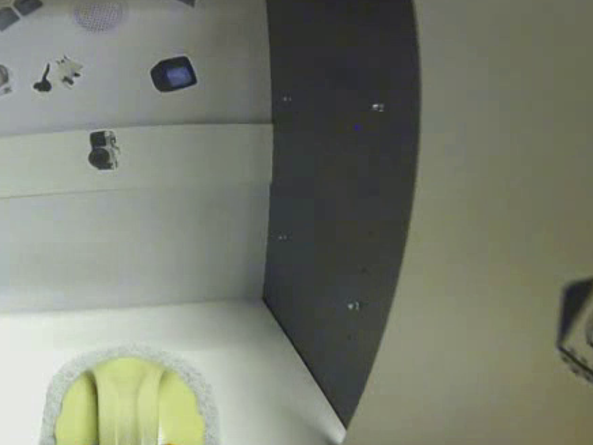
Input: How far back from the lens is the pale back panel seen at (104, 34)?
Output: About 38.2cm.
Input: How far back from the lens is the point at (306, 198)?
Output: About 41.2cm.
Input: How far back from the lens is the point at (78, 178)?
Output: About 41.8cm.
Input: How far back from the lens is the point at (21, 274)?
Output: About 42.6cm.
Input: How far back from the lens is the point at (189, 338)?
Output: About 44.0cm.
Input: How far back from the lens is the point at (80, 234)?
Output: About 43.9cm.
